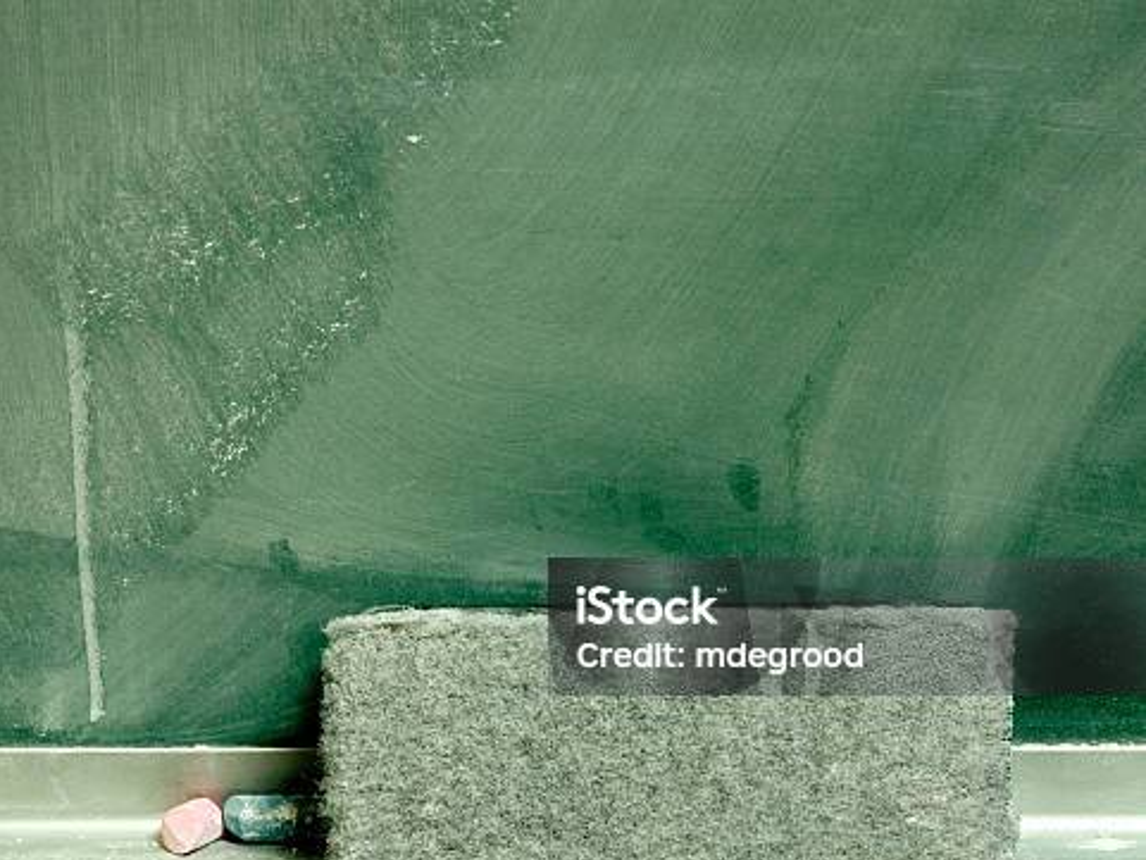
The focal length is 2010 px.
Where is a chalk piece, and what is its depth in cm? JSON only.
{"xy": [270, 818], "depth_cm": 39.2}
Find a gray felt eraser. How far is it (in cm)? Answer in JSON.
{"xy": [642, 770], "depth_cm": 37.6}
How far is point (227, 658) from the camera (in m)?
0.392
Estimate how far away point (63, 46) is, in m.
0.374
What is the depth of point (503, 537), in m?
0.388
